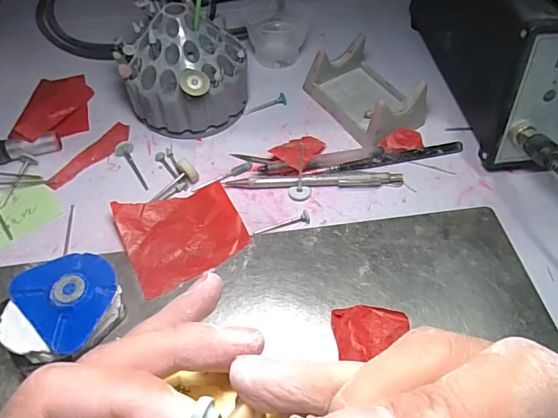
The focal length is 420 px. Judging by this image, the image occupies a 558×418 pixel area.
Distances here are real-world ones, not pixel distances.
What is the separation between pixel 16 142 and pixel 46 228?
0.267 ft

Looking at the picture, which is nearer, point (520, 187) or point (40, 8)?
point (520, 187)

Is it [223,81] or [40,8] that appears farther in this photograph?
[40,8]

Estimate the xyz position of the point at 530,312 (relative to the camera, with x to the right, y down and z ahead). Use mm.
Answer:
(166, 68, 278)

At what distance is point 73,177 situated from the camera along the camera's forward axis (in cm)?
33.7

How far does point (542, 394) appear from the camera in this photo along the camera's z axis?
82mm

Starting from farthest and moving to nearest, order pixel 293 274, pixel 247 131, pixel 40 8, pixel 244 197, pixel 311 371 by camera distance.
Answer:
pixel 40 8
pixel 247 131
pixel 244 197
pixel 293 274
pixel 311 371

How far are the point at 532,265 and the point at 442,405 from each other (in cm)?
25.8

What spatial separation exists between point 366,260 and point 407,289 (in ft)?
0.11

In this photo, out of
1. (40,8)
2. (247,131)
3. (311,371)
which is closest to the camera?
(311,371)

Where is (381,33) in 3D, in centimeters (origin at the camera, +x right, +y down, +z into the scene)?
(11.0, -18.8, 45.1)

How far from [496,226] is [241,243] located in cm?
19.1

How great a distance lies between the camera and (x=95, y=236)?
30.9 cm

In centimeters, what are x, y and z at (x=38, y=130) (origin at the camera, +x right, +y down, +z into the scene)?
(-19.5, -6.4, 34.3)

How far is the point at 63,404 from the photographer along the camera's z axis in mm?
106

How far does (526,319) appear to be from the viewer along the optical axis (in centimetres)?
27.4

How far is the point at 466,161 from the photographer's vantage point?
353 mm

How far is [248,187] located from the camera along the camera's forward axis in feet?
1.08

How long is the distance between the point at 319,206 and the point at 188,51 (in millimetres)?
158

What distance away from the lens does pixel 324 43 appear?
0.45 m

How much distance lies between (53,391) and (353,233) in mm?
236

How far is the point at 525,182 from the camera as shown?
0.34m

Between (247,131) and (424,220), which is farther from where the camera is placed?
(247,131)
